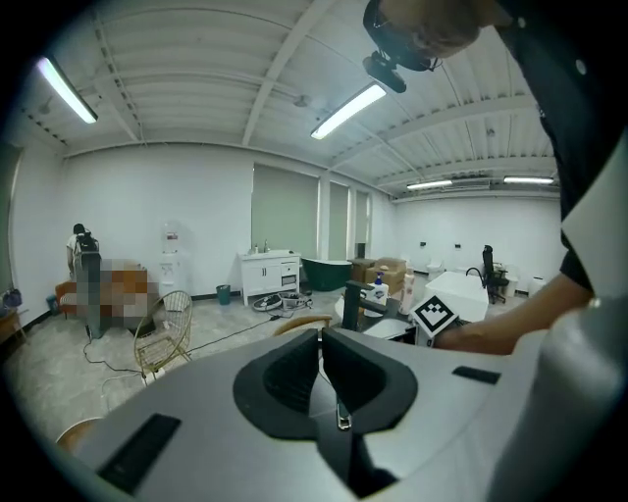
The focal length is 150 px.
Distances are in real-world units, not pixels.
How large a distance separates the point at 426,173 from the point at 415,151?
78.0 centimetres

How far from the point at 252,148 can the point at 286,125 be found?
719 millimetres

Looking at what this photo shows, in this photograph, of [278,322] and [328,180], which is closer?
[278,322]

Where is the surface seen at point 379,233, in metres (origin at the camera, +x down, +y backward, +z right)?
(-0.613, -4.543, 2.058)

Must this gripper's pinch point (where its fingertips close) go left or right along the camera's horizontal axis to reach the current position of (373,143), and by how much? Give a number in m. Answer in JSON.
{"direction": "right", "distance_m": 0.981}

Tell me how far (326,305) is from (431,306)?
7.267ft

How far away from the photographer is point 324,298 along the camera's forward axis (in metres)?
2.565

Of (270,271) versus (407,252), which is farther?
(407,252)

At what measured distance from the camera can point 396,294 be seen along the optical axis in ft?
8.975

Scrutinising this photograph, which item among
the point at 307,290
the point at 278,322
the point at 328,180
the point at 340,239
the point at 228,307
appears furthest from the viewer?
the point at 340,239

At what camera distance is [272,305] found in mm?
2038

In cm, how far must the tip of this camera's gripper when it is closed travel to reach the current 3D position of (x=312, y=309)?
218.6

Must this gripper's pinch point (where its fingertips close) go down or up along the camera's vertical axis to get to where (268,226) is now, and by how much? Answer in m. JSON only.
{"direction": "up", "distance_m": 0.556}

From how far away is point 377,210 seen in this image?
438.7cm

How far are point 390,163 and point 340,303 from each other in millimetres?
3211

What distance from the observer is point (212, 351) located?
1107mm

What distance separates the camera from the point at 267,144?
7.418 ft

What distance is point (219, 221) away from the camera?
7.312 feet

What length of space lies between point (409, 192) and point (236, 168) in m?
4.968

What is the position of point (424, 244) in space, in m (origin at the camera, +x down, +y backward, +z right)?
(-0.260, -4.074, 3.445)

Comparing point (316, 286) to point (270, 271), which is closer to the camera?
point (270, 271)

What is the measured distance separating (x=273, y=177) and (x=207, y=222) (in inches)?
58.75

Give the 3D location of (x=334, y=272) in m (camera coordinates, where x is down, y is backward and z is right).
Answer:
(0.382, -2.888, 0.368)

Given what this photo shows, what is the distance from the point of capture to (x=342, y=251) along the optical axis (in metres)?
3.948

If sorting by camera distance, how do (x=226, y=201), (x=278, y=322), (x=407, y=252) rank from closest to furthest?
(x=278, y=322) < (x=226, y=201) < (x=407, y=252)

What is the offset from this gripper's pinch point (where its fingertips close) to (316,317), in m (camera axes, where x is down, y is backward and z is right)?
(0.282, -0.624, -0.003)

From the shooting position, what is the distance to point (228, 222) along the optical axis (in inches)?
91.18
